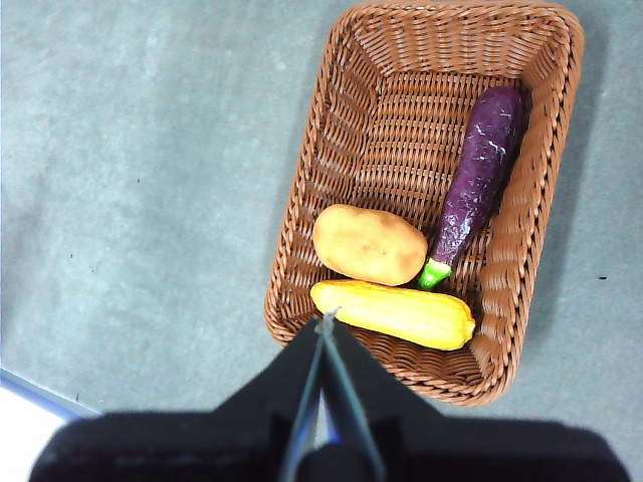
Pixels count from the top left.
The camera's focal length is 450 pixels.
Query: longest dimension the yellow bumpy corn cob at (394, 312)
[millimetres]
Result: 130 millimetres
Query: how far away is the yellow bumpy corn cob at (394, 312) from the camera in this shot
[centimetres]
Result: 34.5 centimetres
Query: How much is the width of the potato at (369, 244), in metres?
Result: 0.056 metres
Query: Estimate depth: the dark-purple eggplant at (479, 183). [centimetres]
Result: 34.0 centimetres
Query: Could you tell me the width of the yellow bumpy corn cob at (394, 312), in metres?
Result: 0.037 metres
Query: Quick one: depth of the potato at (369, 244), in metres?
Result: 0.338 metres
